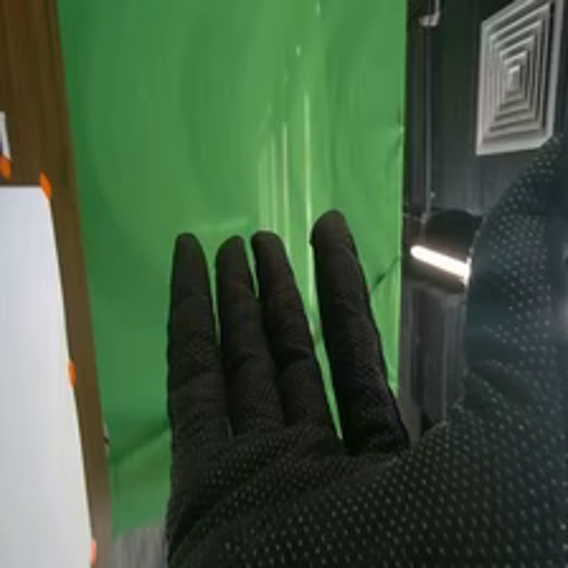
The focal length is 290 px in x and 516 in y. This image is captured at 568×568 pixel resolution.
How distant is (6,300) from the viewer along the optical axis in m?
0.289

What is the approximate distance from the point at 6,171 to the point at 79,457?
0.228 meters

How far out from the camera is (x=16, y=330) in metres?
0.300

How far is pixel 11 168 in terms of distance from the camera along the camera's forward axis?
0.306 meters

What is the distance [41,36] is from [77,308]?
209mm

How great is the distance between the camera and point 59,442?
358 millimetres

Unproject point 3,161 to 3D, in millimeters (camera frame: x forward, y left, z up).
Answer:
(297, 295, 71)

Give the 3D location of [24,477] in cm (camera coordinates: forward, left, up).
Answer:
(29.9, 27.6, -11.6)

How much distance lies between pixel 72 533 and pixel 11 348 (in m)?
0.169

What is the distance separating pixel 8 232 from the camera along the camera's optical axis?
29.8 centimetres

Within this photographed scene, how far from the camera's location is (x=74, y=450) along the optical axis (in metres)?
0.389

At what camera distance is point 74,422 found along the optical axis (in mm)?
394

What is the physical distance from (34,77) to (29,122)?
0.138ft

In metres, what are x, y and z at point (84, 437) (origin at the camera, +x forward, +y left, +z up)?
(0.416, 0.296, -0.128)

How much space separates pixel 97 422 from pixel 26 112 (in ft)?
0.881

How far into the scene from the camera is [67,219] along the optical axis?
16.04 inches

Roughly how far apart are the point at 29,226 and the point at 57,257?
2.11 inches

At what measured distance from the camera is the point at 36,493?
31.5 cm
